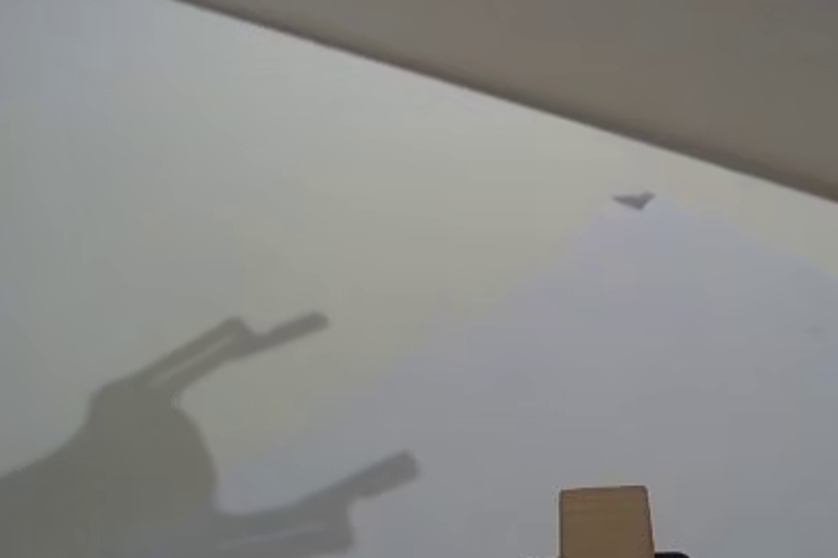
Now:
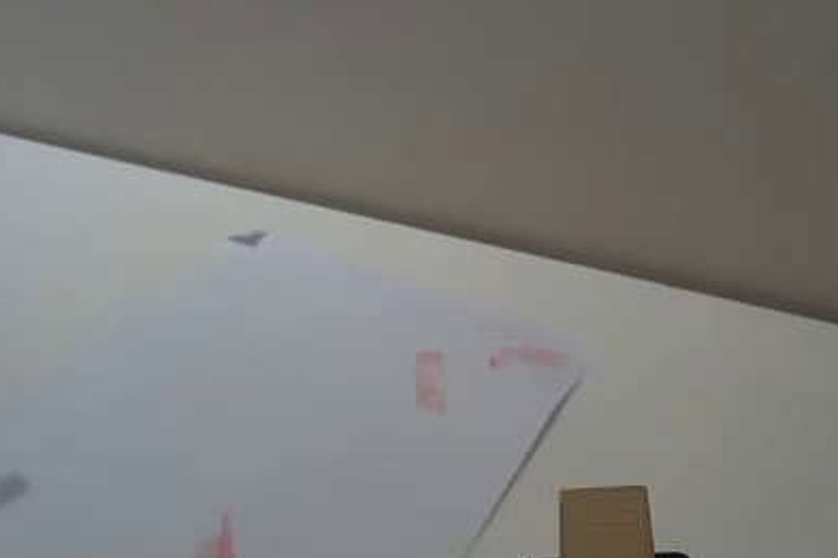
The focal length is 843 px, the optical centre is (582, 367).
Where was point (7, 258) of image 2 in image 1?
[384, 197]
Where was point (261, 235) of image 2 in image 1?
[648, 197]
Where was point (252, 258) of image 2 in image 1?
[641, 227]
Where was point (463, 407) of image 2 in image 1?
out of view
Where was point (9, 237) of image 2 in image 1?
[386, 174]
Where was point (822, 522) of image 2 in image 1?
out of view
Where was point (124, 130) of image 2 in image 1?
[506, 66]
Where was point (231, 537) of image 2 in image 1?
out of view
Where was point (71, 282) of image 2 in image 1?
[447, 230]
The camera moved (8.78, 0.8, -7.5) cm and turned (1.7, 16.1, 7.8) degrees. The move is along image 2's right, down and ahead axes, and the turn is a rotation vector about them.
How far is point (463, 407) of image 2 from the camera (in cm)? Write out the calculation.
In image 1: out of view, so can't triangulate
Estimated depth ≈ 37.1 cm
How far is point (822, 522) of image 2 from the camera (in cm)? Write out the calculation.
In image 1: out of view, so can't triangulate
Estimated depth ≈ 33.9 cm
